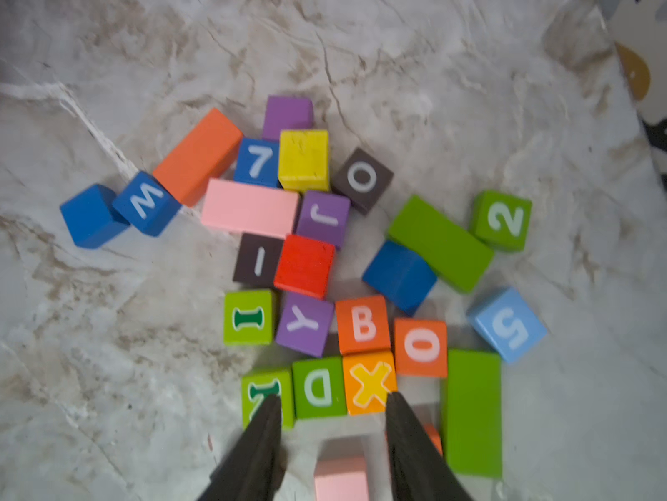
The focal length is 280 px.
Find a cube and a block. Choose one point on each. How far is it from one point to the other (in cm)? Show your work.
Cube: at (94, 221), depth ≈ 18.2 cm
Block: at (202, 157), depth ≈ 18.6 cm
Offset across the image ≈ 8.0 cm
Depth offset = 18.6 − 18.2 = 0.4 cm
Straight-line distance = √(offset across the image² + depth offset²) = √(8.0² + 0.4²) = 8.0 cm
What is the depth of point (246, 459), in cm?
6.7
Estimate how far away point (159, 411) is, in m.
0.177
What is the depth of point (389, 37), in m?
0.208
